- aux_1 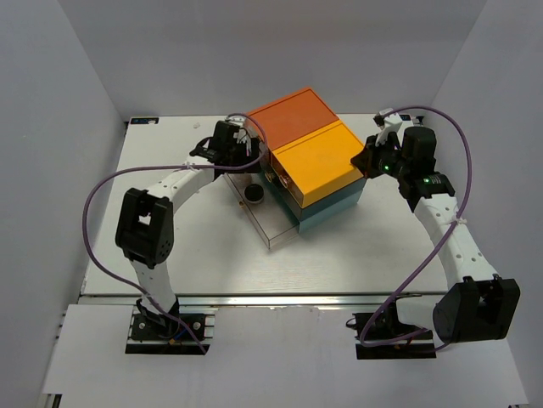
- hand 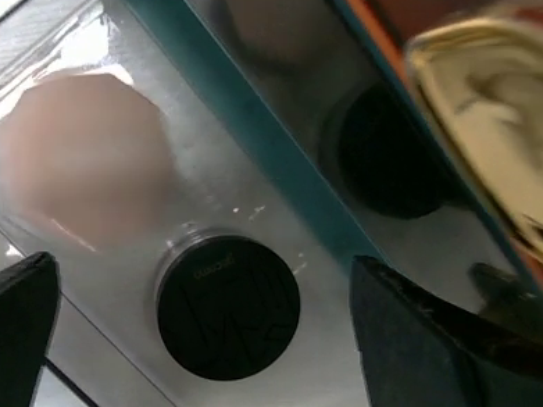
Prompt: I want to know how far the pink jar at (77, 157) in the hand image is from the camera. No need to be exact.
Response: around 24 cm

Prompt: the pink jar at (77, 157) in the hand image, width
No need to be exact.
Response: around 8 cm

